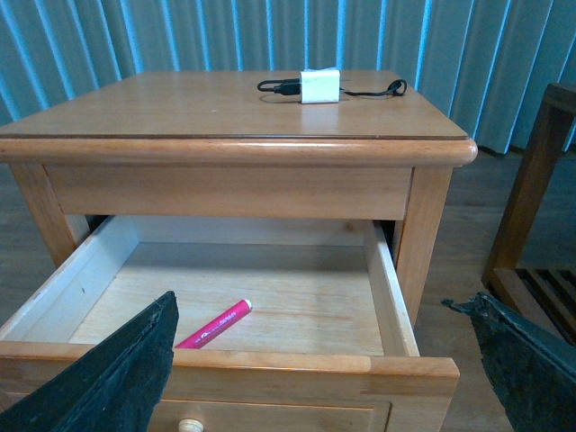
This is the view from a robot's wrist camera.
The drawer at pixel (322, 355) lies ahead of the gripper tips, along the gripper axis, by 3 inches.
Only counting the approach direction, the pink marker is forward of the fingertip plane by 9 inches.
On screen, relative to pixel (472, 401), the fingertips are higher.
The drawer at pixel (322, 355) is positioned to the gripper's right.
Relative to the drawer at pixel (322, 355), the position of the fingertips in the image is higher.
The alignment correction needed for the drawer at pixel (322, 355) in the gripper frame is 1 inch to the right and 5 inches down.
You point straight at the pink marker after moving 3 inches to the left and 9 inches down.
